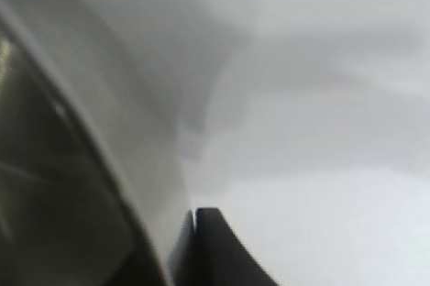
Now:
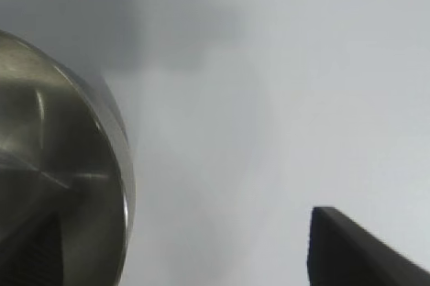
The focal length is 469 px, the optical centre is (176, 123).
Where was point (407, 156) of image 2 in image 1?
out of view
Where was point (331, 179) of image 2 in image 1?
[370, 96]
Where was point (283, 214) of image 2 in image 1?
[268, 177]
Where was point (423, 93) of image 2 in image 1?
out of view
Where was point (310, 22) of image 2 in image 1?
out of view
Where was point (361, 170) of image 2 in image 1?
out of view
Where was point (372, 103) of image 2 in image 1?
out of view
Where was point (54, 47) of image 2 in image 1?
out of view
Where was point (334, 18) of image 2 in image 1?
out of view
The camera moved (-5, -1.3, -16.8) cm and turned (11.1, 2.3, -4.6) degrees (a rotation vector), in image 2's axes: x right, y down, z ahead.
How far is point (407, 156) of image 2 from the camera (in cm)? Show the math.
Same point in image 1: out of view, so can't triangulate
Depth by eye ~ 29.9 cm
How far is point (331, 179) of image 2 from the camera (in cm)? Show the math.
Same point in image 1: (370, 96)
Lens distortion: small
Corrected for the turn = (370, 96) rotated by (-11.1, -2.3, 4.6) degrees = (348, 202)
Disparity in y = 202 - 179 = 23 px
Pixels from centre = 202 - 123 = 79 px
Depth = (focal length * move down - pixels from centre * move ahead) / disparity = (469 * (-1.3) - 79 * (-16.8)) / 23 = (-609.7 - (-1327.2)) / 23 = 717.5 / 23 = 31.2 cm
